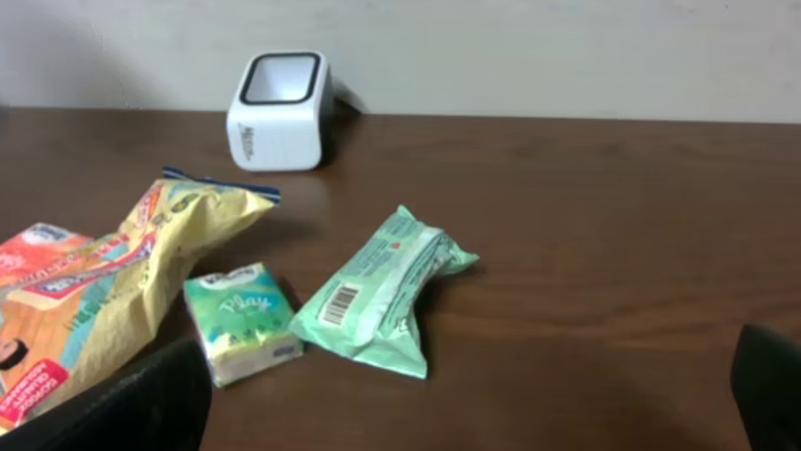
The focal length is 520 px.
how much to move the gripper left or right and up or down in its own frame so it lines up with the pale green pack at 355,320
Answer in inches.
2 to the left, then 5 down
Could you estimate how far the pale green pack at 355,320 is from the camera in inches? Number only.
11
